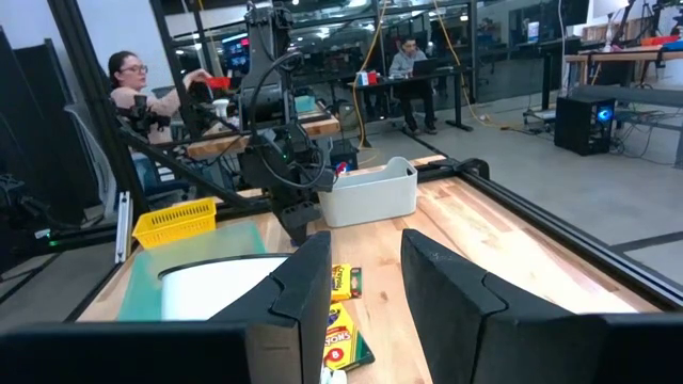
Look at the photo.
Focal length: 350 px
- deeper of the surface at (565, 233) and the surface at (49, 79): surface at (49, 79)
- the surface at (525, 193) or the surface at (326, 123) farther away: surface at (525, 193)
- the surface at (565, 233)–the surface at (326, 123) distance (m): 1.37
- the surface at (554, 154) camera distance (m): 3.19
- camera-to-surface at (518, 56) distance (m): 4.67
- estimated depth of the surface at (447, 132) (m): 4.43
